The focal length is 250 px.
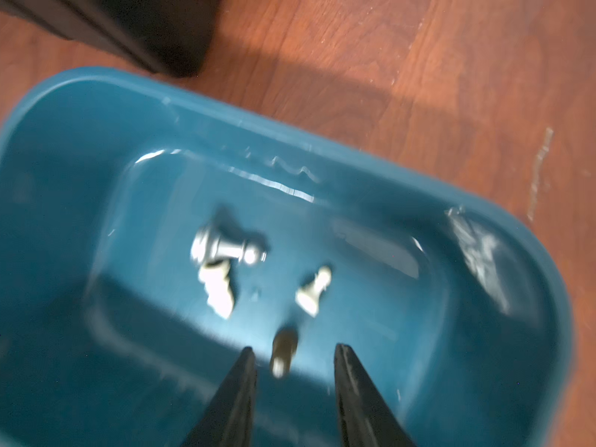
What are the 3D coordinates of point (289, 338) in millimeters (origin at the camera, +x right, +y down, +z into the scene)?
(-5, 68, 160)

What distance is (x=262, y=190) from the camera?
16.3cm

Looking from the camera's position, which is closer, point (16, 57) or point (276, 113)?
point (276, 113)

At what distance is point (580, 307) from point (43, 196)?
0.308 metres

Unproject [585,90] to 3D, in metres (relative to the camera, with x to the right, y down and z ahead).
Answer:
(0.171, -0.074, 0.147)

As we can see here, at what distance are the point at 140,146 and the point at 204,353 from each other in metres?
0.133

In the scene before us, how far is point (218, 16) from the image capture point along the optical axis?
167mm

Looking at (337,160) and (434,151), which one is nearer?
(337,160)

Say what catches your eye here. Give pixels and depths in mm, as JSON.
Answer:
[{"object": "white pawn", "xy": [315, 290], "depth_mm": 156}, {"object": "white knight", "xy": [218, 290], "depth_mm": 159}]

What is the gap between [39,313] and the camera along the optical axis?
14.5 centimetres

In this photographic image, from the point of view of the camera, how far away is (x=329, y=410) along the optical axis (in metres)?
0.161

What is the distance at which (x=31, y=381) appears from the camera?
132mm

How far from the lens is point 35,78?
0.187m

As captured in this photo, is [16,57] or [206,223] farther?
[16,57]

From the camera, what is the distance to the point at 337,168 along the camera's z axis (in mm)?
109

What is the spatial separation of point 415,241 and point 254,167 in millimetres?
108

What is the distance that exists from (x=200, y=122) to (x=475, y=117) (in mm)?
161

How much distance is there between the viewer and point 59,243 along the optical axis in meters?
0.147
